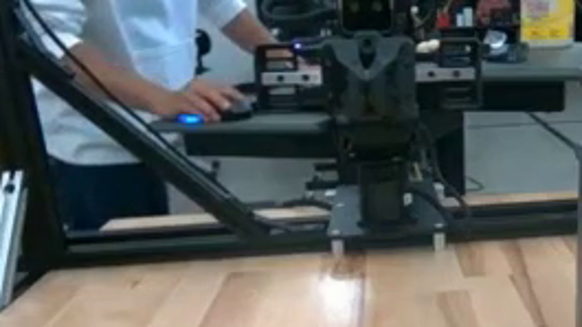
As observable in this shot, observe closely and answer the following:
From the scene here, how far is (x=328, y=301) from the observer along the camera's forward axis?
0.627m

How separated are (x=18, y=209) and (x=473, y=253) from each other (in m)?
0.453

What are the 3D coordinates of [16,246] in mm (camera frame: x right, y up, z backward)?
(-260, -84, -743)

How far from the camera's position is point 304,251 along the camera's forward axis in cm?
76.8

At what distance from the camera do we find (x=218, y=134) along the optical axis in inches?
24.56

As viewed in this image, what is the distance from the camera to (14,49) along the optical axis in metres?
0.759

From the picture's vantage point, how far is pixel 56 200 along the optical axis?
0.806m

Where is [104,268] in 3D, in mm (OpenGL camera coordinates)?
(-192, -113, -788)

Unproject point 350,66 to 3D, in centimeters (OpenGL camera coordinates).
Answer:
(4.7, 7.3, -56.1)

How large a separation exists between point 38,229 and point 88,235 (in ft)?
0.222

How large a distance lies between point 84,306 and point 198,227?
17.7 centimetres

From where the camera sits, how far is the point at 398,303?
1.979 feet

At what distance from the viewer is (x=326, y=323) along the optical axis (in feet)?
1.922

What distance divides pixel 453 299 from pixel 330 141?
6.87 inches

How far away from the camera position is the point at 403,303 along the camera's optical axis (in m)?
0.602

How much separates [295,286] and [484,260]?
7.41 inches

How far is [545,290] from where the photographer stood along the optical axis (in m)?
0.595
